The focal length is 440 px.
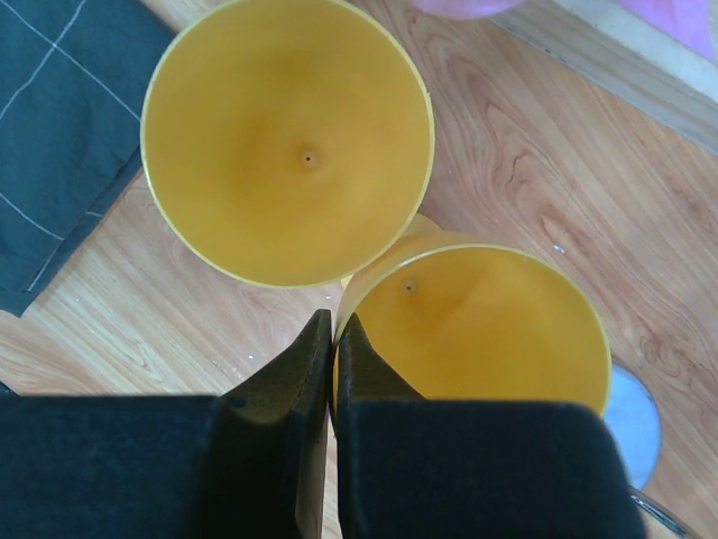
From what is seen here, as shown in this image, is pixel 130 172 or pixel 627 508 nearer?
pixel 627 508

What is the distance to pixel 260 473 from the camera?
48mm

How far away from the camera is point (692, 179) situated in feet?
0.990

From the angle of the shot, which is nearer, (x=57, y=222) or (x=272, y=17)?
(x=272, y=17)

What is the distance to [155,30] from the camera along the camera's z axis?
0.252 m

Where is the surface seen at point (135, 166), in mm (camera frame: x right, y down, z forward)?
(-138, -63, 272)

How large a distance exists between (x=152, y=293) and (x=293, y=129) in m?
0.165

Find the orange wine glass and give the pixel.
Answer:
(482, 326)

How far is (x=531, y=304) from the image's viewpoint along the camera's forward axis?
161 mm

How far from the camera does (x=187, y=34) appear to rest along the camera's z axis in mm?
116

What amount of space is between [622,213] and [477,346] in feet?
0.641

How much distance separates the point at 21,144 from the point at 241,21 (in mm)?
202

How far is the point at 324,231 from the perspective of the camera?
0.174m

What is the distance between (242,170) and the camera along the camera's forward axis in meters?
0.184

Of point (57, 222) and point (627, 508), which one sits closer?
point (627, 508)

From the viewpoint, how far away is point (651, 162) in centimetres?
29.8

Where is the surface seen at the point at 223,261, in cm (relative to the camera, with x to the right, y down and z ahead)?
(-4.0, -0.2, 13.3)

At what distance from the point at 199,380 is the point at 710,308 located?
0.382 metres
